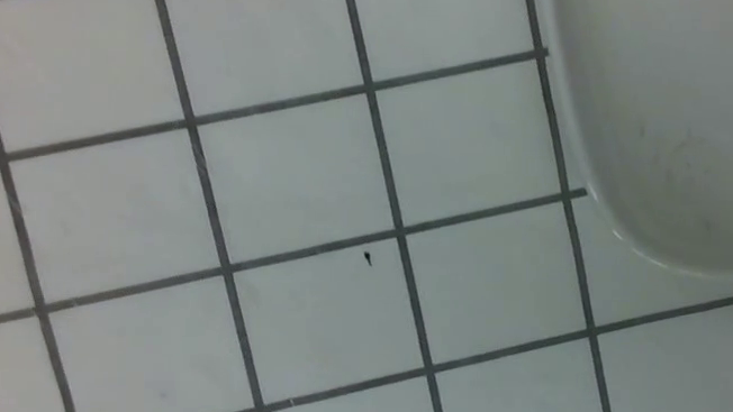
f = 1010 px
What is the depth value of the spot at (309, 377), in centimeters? 27.0 cm
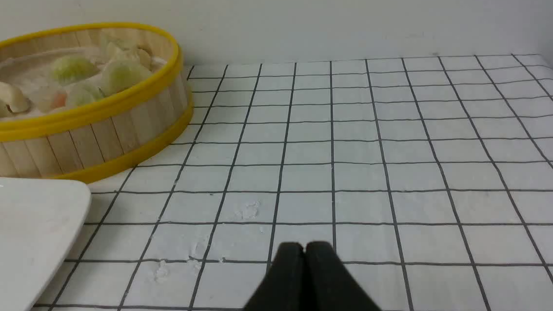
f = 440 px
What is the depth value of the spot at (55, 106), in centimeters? 47.1 cm
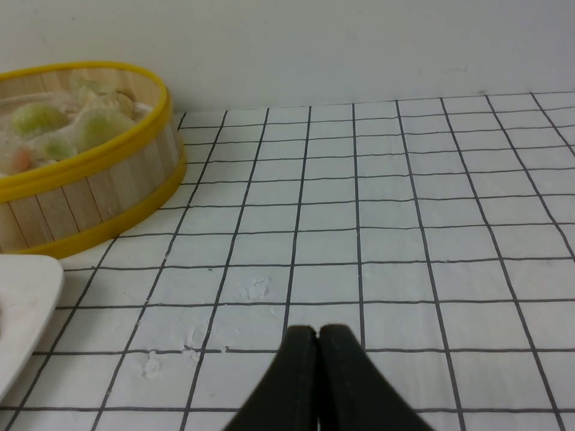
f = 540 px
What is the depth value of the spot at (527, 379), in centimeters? 27.8 cm
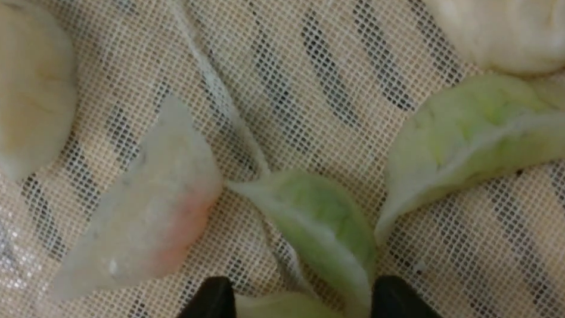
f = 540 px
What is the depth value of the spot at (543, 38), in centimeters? 11.0 cm
